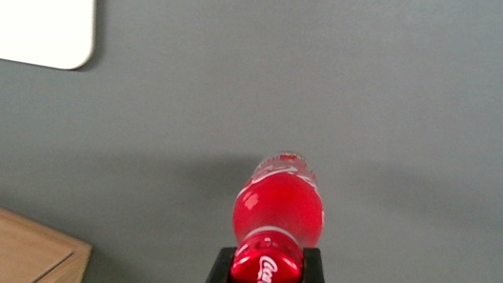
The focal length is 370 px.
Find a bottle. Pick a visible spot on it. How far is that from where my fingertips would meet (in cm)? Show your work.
Where the fingertips would meet: at (265, 268), depth ~ 15.5 cm
Bottle: at (278, 211), depth ~ 17.3 cm
Ahead = object depth - fingertip depth = 17.3 - 15.5 = 1.8 cm
Right of the fingertips ~ 0.5 cm
Down from the fingertips ~ -2.1 cm
Distance = sqrt(ahead**2 + right**2 + down**2) = sqrt(1.8**2 + 0.5**2 + (-2.1)**2) = 2.8 cm
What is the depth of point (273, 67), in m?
0.433
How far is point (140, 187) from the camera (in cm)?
47.4
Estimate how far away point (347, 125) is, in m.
0.445
